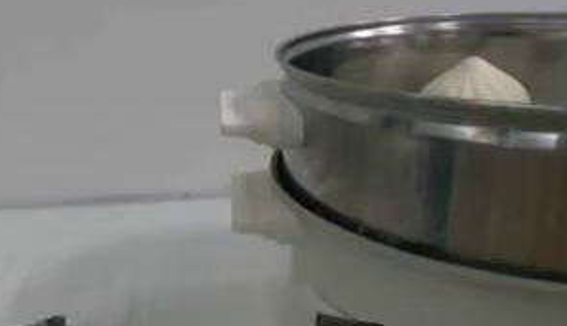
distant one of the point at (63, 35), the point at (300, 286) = The point at (63, 35)
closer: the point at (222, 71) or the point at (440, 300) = The point at (440, 300)
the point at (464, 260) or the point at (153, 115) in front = The point at (464, 260)
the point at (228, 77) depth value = 69.6 centimeters
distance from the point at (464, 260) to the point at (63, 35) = 51.1 centimeters
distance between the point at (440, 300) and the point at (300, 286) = 10.5 centimeters
